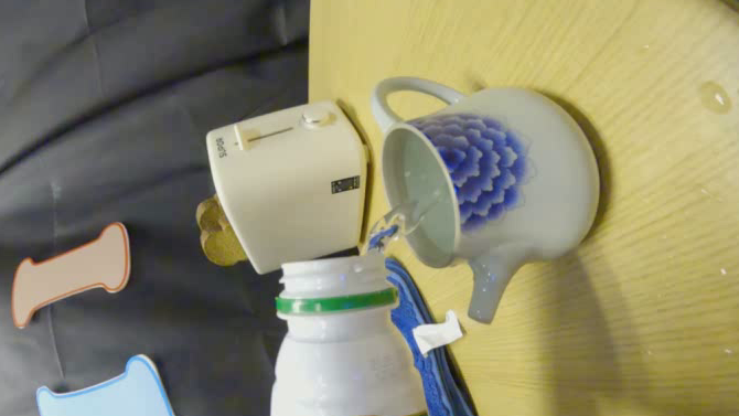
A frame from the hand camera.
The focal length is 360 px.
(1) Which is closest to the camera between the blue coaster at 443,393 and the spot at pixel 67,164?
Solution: the blue coaster at 443,393
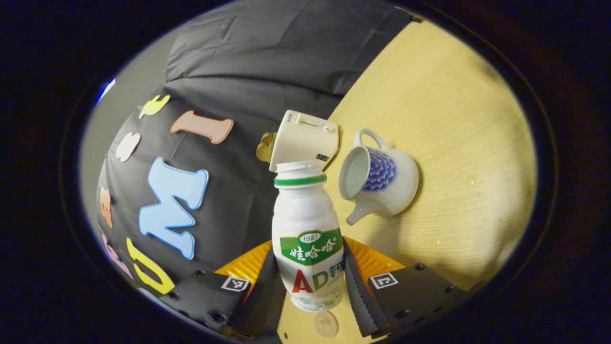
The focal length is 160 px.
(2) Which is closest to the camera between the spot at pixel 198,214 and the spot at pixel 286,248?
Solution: the spot at pixel 286,248
